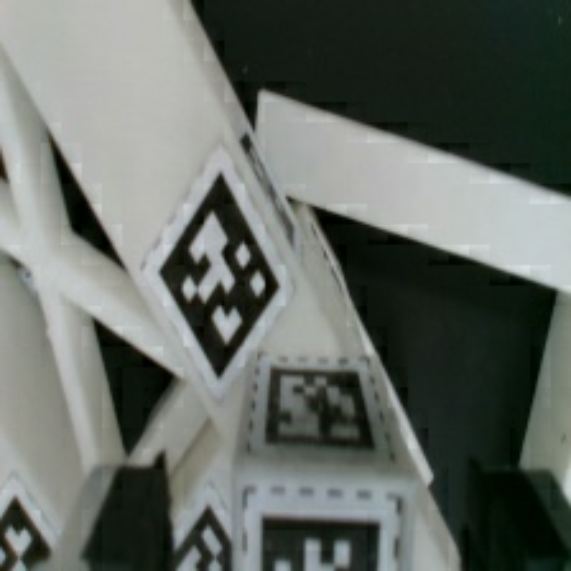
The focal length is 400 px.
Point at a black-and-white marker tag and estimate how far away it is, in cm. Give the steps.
Pixel: (217, 271)
Edge pixels: (162, 301), (273, 245)
Size in the image = sqrt((273 - 162)^2 + (301 - 245)^2) = 124 px
Real size: about 2.8 cm
Distance from the camera = focal length * real size / size in the image = 400 * 2.8 / 124 = 9.0 cm
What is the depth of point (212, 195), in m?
0.09
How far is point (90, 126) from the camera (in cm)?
9.0
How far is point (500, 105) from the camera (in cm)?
18.3
